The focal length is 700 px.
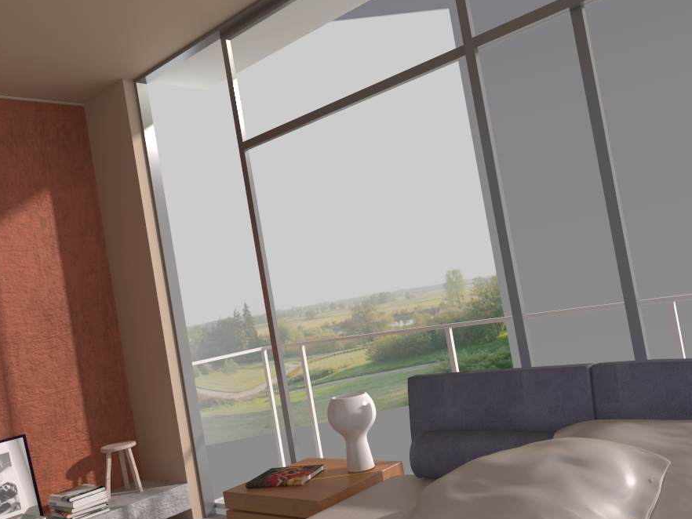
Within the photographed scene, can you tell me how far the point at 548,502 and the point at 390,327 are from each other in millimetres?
20406

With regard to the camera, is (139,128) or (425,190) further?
(425,190)

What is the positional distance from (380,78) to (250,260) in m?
7.31

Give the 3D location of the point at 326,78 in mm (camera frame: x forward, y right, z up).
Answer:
(22647, -622, 5879)

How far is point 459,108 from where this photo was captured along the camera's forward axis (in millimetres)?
23184

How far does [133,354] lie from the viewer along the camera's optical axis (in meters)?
5.15

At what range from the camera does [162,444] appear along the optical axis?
498 cm

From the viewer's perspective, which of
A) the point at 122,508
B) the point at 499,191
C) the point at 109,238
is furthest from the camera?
the point at 109,238

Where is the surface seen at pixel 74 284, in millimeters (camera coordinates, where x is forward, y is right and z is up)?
(5059, -1977, -180)

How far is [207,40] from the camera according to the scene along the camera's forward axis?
14.7ft

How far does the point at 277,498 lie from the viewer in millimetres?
2933

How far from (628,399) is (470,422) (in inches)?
25.9

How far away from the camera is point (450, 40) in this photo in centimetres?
2334

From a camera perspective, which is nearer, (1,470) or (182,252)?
(1,470)

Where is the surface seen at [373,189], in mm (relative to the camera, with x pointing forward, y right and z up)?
(22556, 901, 2270)

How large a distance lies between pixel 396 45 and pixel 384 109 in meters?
2.19

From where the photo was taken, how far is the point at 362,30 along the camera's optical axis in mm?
22928

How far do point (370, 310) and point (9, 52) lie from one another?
18.4m

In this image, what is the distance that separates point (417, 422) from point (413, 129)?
2061 centimetres

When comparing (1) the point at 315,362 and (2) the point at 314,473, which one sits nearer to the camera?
(2) the point at 314,473

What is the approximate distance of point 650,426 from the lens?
7.11 feet

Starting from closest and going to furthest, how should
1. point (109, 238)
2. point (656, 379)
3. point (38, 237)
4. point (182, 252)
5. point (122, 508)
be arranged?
point (656, 379)
point (122, 508)
point (38, 237)
point (109, 238)
point (182, 252)

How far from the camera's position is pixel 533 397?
2638mm
